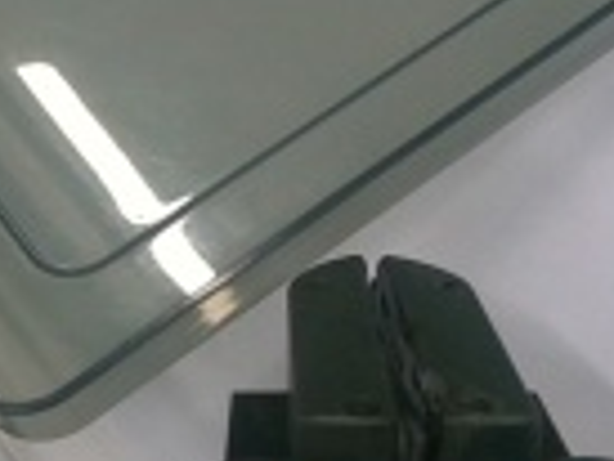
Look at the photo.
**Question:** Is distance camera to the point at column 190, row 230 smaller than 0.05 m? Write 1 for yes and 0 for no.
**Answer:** 0

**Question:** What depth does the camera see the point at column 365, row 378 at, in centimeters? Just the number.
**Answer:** 8

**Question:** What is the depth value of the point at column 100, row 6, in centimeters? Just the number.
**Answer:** 14

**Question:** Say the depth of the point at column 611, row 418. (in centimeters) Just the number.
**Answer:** 12

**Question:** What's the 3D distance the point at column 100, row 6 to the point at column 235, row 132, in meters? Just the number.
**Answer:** 0.03

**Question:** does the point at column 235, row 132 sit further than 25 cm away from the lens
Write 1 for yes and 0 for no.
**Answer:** 0

